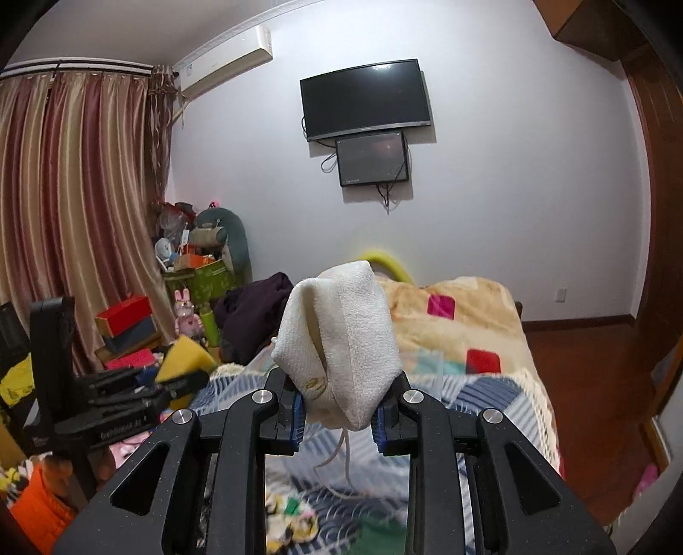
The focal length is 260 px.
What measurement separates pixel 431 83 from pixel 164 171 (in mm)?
2135

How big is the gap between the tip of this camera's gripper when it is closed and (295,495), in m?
0.211

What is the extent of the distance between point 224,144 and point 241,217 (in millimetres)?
591

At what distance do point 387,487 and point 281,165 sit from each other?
5.740 feet

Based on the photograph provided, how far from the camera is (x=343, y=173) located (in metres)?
1.426

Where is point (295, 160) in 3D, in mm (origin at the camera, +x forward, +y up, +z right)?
(1557, 789, -246)

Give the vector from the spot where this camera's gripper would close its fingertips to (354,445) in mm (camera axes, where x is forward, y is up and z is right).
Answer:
(132, -149, 23)

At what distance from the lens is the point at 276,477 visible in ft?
0.776

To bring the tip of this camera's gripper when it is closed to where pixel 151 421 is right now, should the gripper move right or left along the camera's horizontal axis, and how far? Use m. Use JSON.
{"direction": "left", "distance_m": 0.119}

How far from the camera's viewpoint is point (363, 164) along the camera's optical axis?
4.502 ft

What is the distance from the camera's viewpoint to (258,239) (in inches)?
72.18

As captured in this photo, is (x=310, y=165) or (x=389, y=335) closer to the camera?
(x=389, y=335)

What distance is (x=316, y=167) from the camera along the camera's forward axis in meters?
1.535

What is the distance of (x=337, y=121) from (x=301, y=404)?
158.4 centimetres

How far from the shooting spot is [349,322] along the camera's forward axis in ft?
0.318

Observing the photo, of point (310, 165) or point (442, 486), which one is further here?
point (310, 165)

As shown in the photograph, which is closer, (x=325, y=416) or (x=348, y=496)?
(x=325, y=416)

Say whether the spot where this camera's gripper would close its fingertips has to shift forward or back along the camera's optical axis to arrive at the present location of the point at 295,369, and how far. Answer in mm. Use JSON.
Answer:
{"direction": "back", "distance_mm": 39}

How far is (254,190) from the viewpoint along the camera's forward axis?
1713 millimetres

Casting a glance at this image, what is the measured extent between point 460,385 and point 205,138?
88.08 inches

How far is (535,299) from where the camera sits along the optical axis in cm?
135.8

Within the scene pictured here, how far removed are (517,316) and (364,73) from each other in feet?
4.815

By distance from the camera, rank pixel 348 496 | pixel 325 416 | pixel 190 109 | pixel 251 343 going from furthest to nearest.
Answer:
pixel 190 109
pixel 251 343
pixel 348 496
pixel 325 416

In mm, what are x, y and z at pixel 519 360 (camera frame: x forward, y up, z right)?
(502, -186, 448)

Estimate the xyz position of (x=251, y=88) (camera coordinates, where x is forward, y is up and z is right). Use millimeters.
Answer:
(1450, 1409, -596)

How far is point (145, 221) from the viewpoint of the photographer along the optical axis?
1.603 m

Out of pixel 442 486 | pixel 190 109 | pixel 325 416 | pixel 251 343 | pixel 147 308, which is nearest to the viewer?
pixel 442 486
